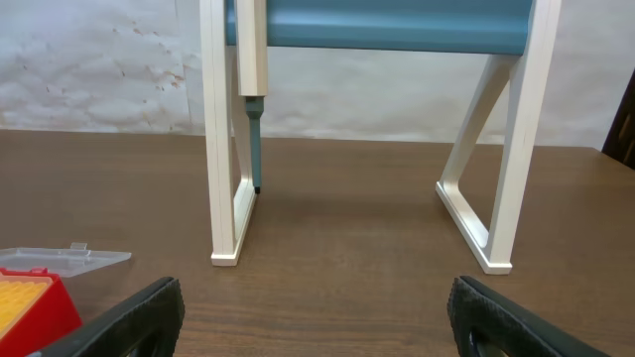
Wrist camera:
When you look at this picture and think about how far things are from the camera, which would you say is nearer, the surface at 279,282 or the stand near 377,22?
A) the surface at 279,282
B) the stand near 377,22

B) the stand near 377,22

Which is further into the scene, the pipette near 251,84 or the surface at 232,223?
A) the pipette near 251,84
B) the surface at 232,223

B) the surface at 232,223

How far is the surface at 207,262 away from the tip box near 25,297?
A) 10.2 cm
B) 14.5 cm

B) 14.5 cm

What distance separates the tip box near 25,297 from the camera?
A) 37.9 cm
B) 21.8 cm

B) 21.8 cm

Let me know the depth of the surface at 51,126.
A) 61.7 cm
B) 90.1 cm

A) 61.7 cm

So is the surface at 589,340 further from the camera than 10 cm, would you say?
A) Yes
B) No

A) Yes

